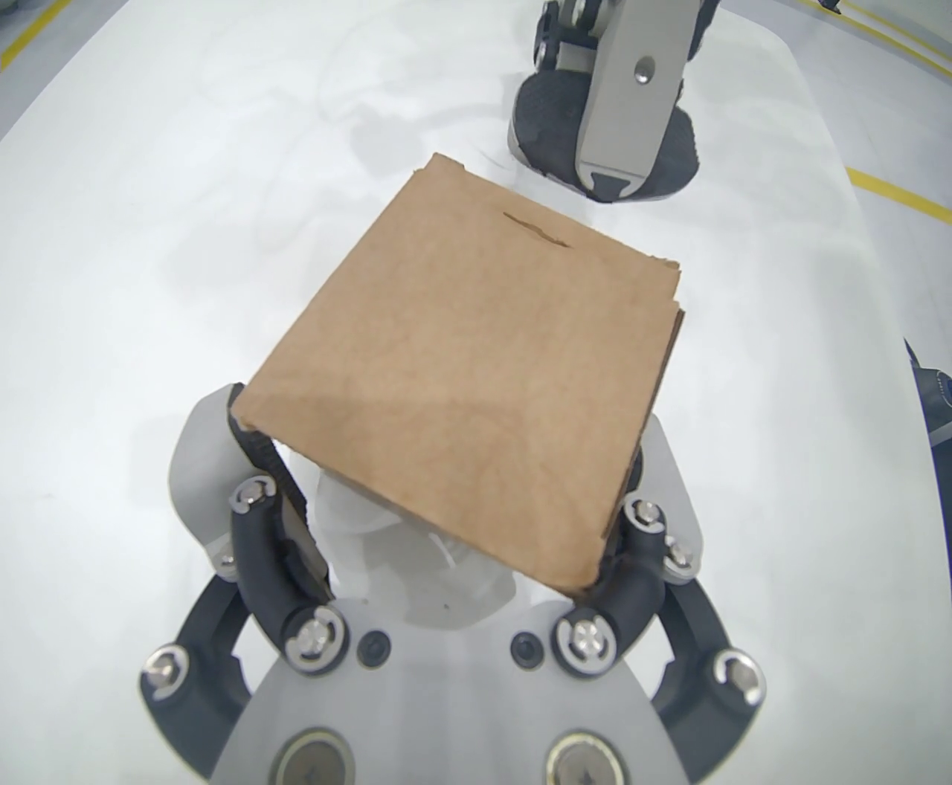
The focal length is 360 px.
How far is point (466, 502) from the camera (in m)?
0.07
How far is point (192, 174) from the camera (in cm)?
18.3
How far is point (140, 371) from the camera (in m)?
0.15
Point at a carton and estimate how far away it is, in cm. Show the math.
Location: (477, 359)
Edge pixels: (329, 276), (639, 439)
Size in pixels = sqrt((639 - 329)^2 + (439 - 276)^2) = 350 px
True size ≈ 8.6 cm
Depth = focal length * true size / size in pixels = 360 * 8.6 / 350 = 8.8 cm
